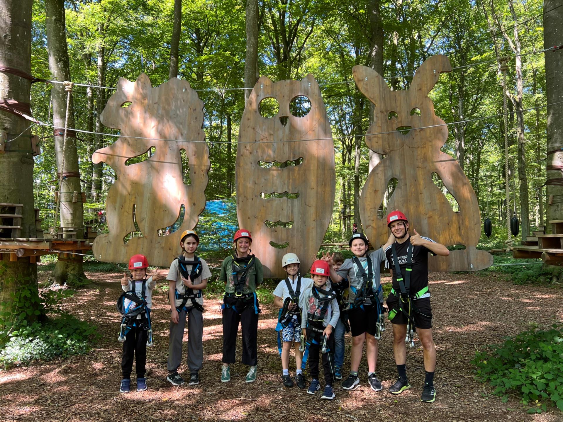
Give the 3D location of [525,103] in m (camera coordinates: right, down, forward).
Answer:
(13.29, -5.89, 19.20)

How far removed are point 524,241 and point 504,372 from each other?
1763mm

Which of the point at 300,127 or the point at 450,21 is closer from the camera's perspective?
the point at 300,127

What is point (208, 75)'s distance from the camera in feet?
46.7

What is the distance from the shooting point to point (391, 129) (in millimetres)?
4863

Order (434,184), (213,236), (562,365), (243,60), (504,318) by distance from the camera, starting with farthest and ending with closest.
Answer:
(243,60)
(213,236)
(504,318)
(434,184)
(562,365)

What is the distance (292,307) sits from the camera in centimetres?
396

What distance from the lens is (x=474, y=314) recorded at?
742 centimetres

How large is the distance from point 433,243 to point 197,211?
312 cm

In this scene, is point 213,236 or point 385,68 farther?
point 385,68

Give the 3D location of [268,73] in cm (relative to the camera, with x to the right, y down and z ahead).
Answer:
(-50, -526, 1352)

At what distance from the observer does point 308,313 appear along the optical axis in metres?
3.87

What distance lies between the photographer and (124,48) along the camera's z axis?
1672cm

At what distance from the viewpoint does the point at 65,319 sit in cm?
538

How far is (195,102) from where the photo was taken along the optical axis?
204 inches

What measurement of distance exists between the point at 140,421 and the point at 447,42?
20.3 meters

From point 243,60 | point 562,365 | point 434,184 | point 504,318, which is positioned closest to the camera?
point 562,365

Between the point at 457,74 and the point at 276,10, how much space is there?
10369 mm

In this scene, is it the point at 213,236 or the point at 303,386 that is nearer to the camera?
the point at 303,386

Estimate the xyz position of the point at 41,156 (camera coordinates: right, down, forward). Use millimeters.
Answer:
(-9615, -2165, 14102)

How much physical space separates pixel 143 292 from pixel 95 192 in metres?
9.08

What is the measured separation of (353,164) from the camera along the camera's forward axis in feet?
72.0

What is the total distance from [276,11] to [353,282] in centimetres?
1372
